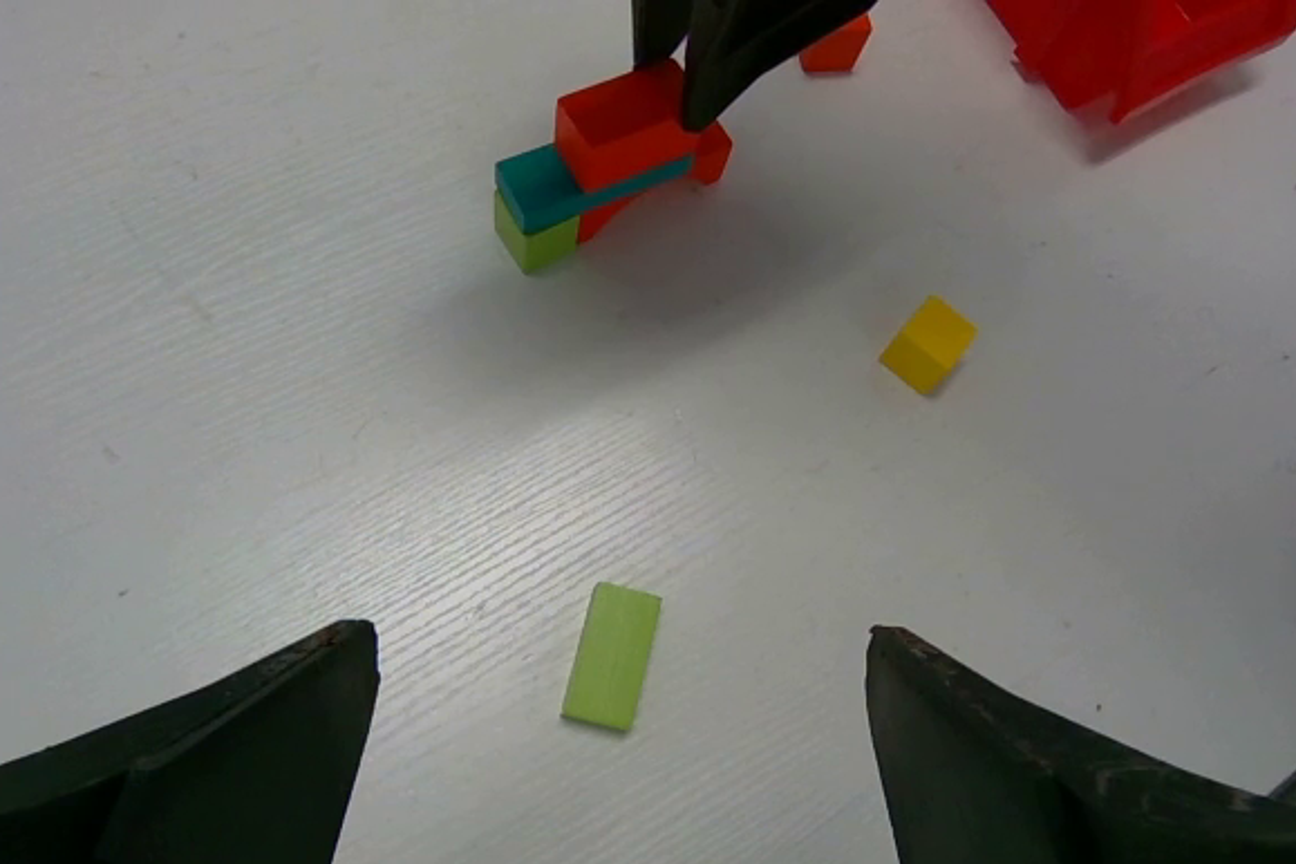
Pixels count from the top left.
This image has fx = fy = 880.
Query: depth of the yellow cube @ (936,336)
Result: About 35.5 centimeters
Query: depth of the lime green block @ (607,677)
Result: About 31.3 centimeters
Query: depth of the red block @ (616,128)
Result: About 31.4 centimeters
Query: depth of the teal block @ (542,195)
Result: About 32.9 centimeters
Query: Determine whether the yellow cube @ (936,336) is narrower than 4.5 centimeters. Return a boolean.
Result: True
